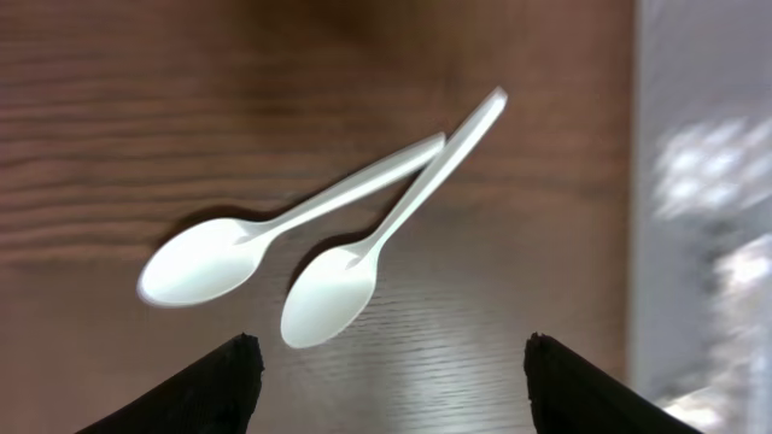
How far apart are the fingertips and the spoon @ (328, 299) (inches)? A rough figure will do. approximately 4 inches
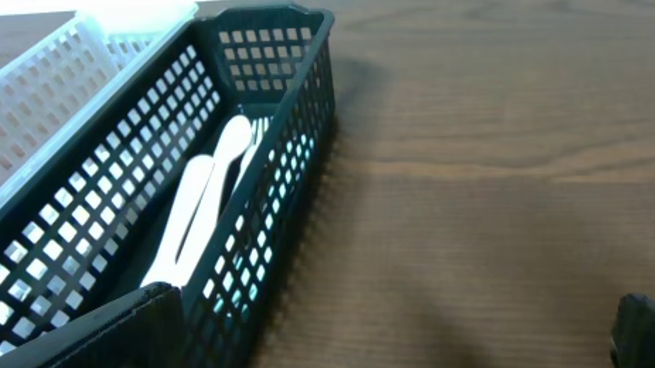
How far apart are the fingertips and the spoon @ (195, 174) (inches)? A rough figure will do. approximately 12 inches
